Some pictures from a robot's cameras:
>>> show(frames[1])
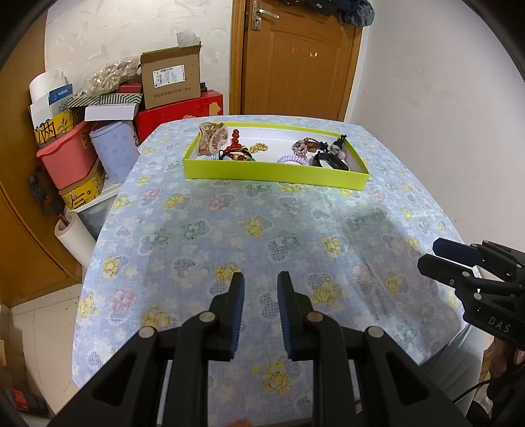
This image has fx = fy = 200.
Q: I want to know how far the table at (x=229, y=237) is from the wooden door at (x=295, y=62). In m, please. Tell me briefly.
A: Best guess: 1.153 meters.
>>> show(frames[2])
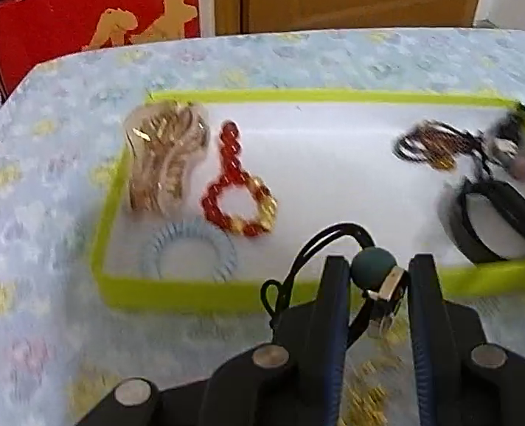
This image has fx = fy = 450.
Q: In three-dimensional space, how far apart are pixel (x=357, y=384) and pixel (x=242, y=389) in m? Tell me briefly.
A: Just about 0.141 meters.
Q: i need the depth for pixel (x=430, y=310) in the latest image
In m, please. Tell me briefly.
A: 0.092 meters, roughly.
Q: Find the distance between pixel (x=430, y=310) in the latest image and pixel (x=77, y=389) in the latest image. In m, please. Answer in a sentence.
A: They're about 0.185 meters apart.
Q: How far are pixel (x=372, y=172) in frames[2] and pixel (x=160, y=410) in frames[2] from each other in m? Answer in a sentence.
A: I'd say 0.243 meters.
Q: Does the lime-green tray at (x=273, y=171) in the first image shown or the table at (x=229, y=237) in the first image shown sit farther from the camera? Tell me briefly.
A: The lime-green tray, I'd say.
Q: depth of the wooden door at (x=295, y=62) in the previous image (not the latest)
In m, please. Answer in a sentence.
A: The wooden door at (x=295, y=62) in the previous image (not the latest) sits about 0.853 meters away.
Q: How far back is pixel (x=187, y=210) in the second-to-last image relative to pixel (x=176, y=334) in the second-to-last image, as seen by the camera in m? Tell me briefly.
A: Something like 0.168 meters.
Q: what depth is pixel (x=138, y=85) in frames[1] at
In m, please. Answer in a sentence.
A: It's 0.518 meters away.
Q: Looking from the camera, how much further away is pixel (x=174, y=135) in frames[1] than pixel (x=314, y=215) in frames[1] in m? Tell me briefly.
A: About 0.146 meters further away.
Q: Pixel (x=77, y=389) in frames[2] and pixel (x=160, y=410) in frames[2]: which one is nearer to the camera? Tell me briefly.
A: Looks like pixel (x=160, y=410) in frames[2].
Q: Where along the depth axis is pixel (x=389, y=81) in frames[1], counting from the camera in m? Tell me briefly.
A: Estimated at 0.880 meters.
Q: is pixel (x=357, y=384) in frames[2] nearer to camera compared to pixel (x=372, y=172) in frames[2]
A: yes
